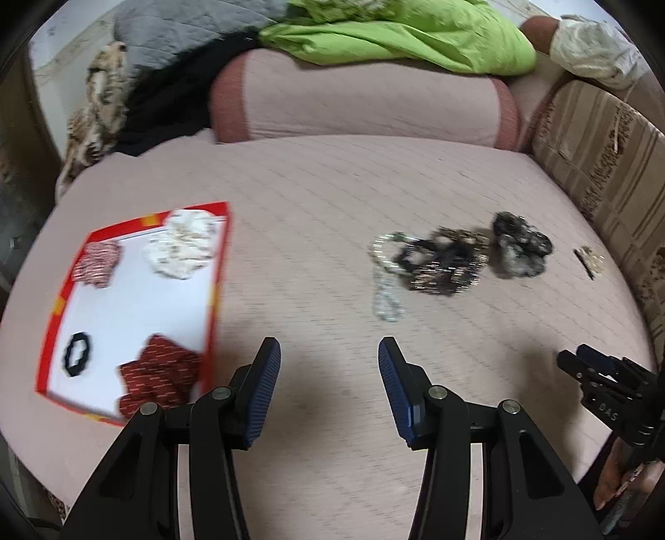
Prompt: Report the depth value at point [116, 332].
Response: 20.7 cm.

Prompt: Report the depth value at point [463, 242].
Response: 25.1 cm.

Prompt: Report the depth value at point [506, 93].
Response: 43.8 cm.

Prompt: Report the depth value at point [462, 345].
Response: 22.0 cm.

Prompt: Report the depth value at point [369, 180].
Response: 36.8 cm.

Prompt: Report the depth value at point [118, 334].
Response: 20.5 cm.

